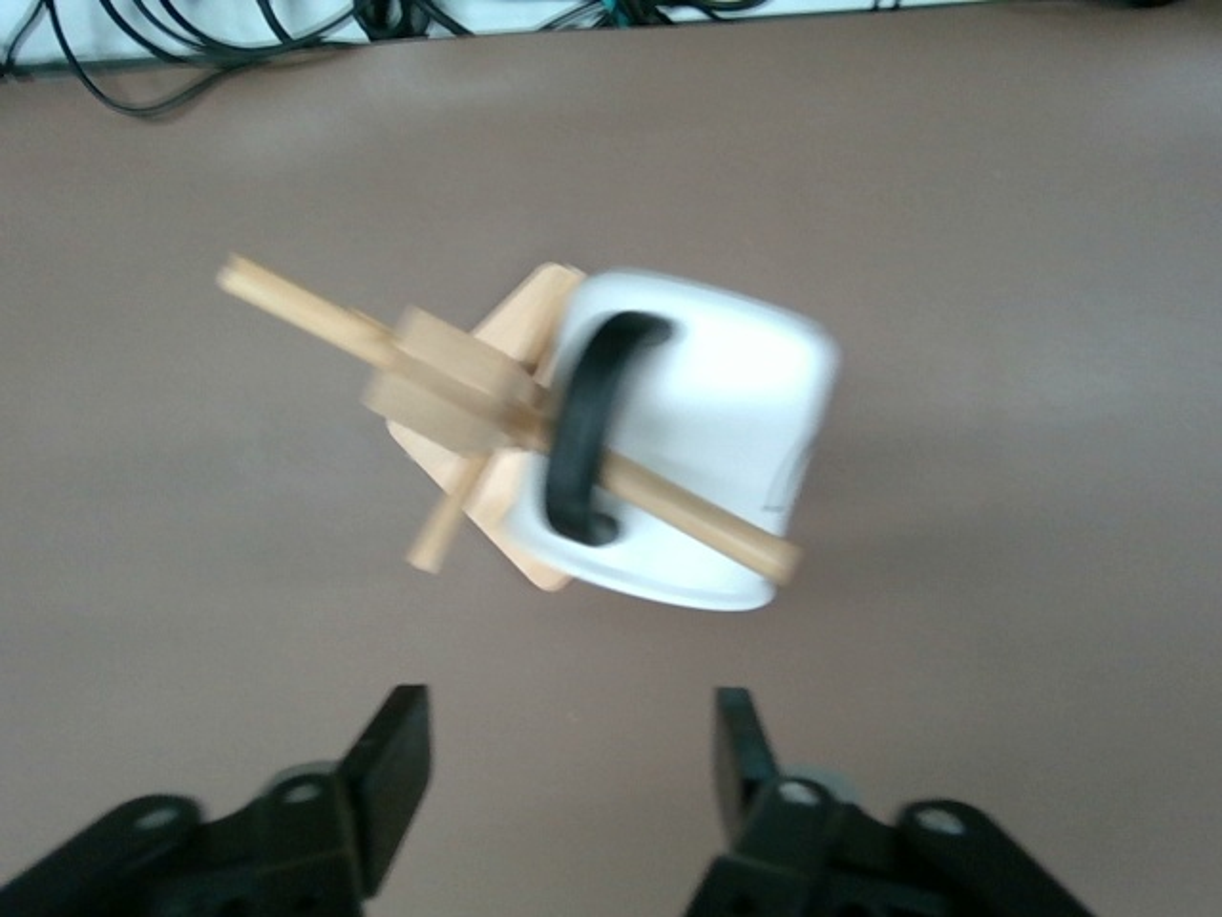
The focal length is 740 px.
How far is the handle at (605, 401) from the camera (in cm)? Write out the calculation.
Physical span ≈ 5.8 cm
Opposite edges: (570, 538), (629, 313)
Span in pixels = sqrt((629 - 570)^2 + (538 - 313)^2) = 233 px
Distance = focal length * physical span / span in pixels = 740 * 5.8 / 233 = 18.4 cm
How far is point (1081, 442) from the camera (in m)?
0.505
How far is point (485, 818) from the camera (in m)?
0.508
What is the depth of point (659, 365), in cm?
20.2
